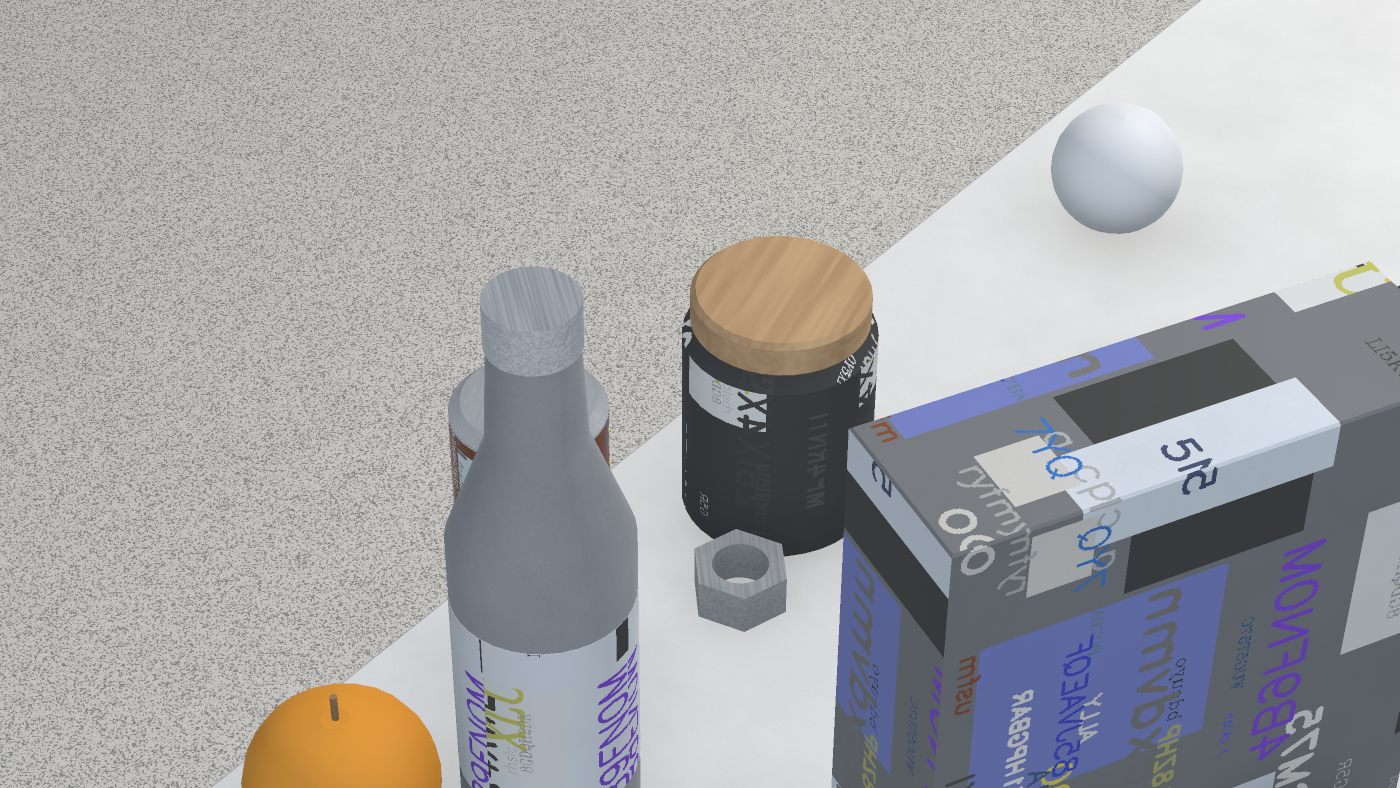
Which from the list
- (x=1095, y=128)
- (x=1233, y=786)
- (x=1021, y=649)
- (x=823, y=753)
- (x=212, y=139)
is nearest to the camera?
(x=1021, y=649)

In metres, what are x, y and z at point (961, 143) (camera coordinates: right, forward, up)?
(0.204, 2.367, 0.195)

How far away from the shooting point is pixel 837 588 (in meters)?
1.12

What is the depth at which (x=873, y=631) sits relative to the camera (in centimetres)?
88.0

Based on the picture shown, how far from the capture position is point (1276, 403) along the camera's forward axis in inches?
33.91

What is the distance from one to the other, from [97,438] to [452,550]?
1216 millimetres

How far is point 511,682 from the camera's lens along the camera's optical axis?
3.094 feet

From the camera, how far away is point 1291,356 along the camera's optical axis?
2.878ft

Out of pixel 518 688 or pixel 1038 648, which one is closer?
pixel 1038 648

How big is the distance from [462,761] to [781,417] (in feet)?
0.58

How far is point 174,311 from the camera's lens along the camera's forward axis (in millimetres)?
2204

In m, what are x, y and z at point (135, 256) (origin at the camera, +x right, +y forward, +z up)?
(-0.419, 2.253, 0.102)

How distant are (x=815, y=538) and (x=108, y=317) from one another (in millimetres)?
1179

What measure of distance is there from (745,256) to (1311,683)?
11.04 inches

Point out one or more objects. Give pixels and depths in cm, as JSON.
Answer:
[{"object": "ball", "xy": [1117, 168], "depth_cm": 124.7}, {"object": "jar", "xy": [775, 389], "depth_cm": 107.4}]

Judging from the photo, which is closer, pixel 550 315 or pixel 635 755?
pixel 550 315

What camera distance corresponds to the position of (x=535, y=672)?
3.078ft

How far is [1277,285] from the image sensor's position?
125.9cm
